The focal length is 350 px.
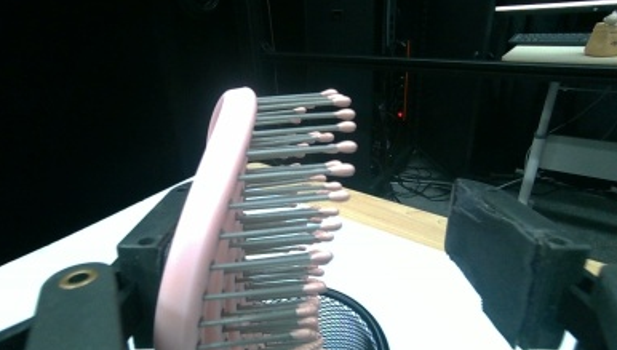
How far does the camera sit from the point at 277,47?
4.446 feet

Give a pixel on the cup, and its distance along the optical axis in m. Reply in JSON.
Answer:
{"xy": [355, 338], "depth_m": 0.190}

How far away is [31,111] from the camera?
0.90 metres

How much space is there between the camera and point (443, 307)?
1.010 ft

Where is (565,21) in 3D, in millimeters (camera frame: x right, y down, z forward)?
(1007, -603, 1382)

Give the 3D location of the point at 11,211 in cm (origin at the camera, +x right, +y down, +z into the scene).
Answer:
(-80.5, 10.0, 91.6)

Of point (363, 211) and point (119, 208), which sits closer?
point (363, 211)

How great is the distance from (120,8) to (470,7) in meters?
1.24

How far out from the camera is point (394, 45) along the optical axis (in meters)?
1.83

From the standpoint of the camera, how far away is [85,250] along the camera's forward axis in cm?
40.2

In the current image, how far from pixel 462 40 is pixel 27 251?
1.69 metres

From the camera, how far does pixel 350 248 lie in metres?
0.39

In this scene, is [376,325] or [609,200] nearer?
[376,325]

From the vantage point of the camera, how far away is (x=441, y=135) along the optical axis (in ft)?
5.70

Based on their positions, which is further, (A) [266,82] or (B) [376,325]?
(A) [266,82]

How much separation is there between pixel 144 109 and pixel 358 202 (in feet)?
3.02

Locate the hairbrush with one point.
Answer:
(230,226)

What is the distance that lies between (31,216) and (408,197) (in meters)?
1.53

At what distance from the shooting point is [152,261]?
0.211 feet
